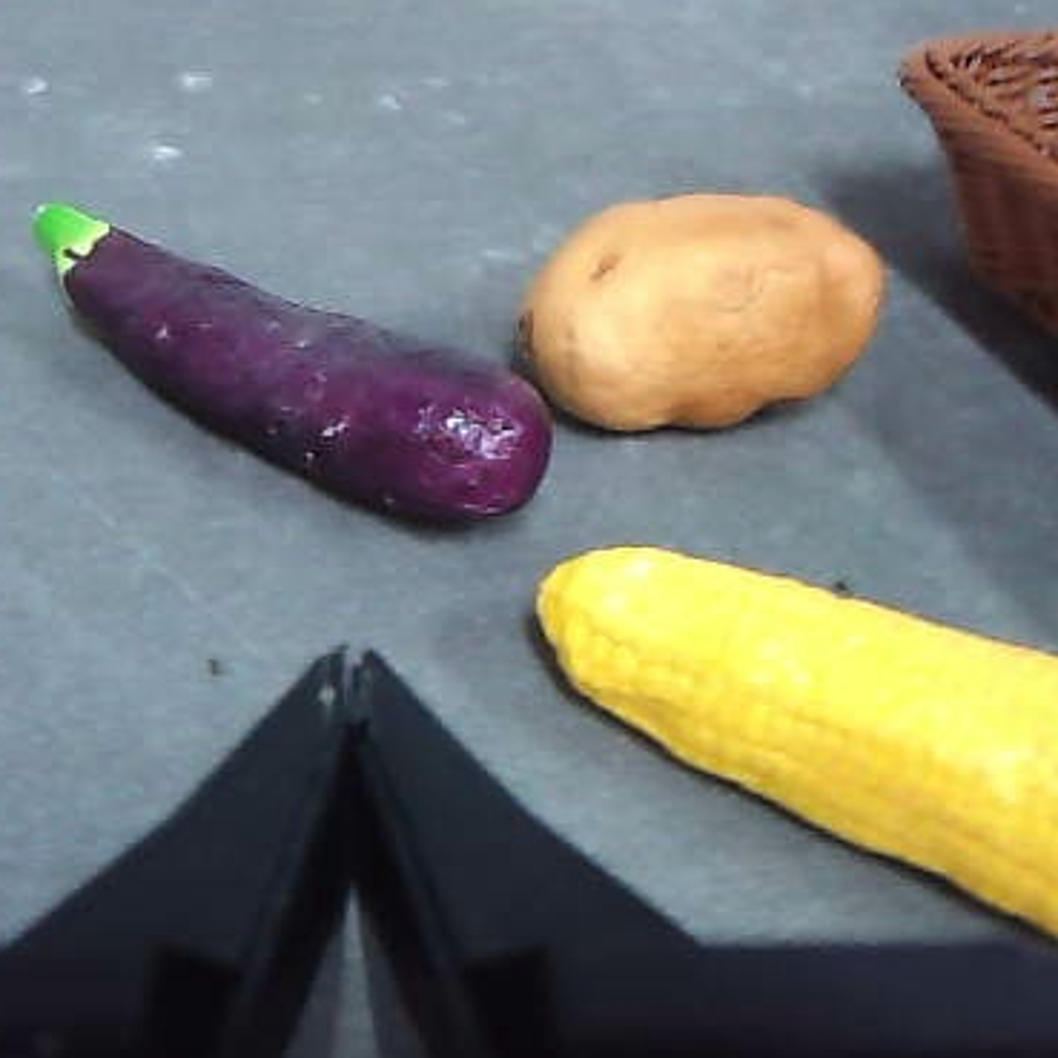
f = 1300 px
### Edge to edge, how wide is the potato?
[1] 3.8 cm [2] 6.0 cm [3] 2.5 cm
2

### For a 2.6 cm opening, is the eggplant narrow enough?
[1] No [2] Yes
1

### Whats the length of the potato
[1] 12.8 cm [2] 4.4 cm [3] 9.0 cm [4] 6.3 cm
3

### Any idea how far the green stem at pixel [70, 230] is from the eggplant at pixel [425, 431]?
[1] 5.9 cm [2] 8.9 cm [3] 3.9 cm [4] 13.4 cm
4

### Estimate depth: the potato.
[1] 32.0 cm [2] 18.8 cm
1

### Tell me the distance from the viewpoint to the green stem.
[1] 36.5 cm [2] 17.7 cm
1

